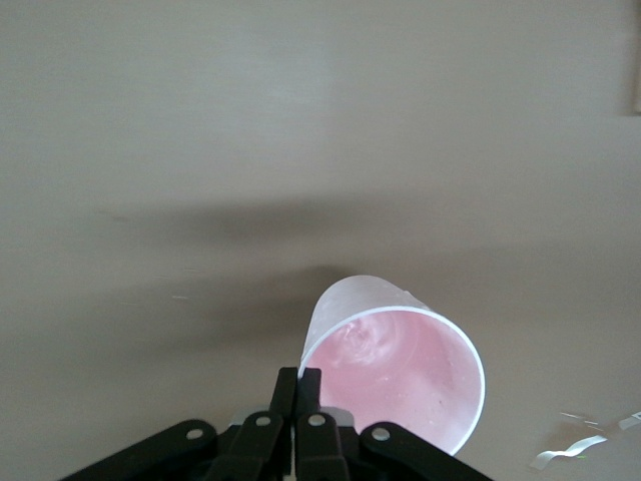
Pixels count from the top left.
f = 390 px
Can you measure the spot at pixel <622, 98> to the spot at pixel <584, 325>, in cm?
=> Somewhere around 19.2 cm.
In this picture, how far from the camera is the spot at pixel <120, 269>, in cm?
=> 27.8 cm or so.
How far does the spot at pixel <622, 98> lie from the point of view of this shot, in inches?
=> About 11.8 in.
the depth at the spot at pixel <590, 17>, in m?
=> Estimated at 0.282 m.
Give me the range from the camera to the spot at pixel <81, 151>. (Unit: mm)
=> I'd say 257 mm.
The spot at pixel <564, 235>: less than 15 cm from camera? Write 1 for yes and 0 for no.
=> 0
